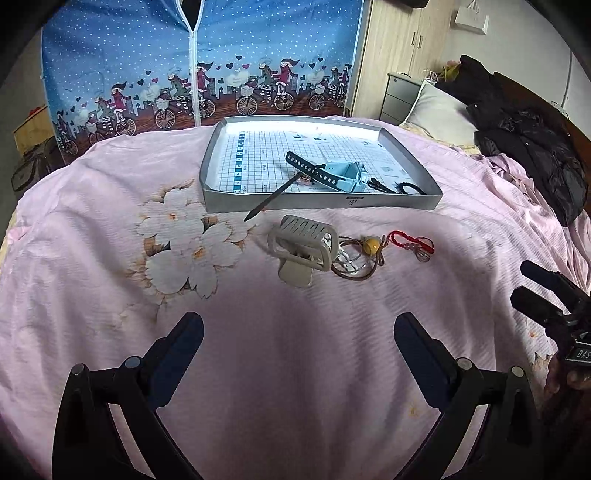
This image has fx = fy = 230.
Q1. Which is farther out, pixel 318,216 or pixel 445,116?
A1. Pixel 445,116.

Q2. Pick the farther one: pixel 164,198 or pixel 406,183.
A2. Pixel 406,183.

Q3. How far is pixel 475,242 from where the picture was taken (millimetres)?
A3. 277 millimetres.

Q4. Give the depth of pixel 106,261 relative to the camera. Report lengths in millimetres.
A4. 170 millimetres.

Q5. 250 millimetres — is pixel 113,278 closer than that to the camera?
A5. Yes.

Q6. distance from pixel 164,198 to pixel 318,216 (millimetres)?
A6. 202 millimetres.

